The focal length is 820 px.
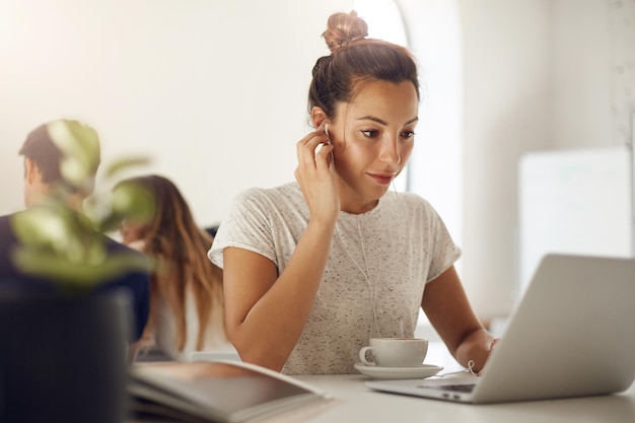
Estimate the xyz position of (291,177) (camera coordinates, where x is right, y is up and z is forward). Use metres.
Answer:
(-0.15, 0.20, 4.65)

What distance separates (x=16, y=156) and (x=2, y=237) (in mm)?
2025

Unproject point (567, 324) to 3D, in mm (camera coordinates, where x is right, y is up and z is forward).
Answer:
(300, -135, 979)

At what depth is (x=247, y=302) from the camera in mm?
1590

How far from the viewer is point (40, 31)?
145 inches

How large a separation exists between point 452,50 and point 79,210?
499 cm

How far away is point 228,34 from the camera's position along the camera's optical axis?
4.36 metres

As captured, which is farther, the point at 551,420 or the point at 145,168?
the point at 145,168

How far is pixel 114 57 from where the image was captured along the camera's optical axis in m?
3.90

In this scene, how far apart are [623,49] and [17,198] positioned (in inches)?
152

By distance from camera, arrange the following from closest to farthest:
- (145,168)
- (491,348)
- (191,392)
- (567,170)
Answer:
(191,392)
(491,348)
(145,168)
(567,170)

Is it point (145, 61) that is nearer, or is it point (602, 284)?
point (602, 284)

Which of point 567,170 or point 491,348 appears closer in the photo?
point 491,348

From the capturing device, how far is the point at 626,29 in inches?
208

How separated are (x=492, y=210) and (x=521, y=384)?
4542 millimetres

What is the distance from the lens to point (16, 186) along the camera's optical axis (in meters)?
3.57

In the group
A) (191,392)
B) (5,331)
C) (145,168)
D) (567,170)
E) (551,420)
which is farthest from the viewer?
(567,170)

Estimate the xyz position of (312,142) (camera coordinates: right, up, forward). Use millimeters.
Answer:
(-10, 152, 1796)

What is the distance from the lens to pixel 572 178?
497 centimetres

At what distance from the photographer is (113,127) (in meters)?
3.87

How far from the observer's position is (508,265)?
5520mm

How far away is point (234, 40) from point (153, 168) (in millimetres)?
894

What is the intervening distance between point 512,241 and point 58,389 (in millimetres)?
5245
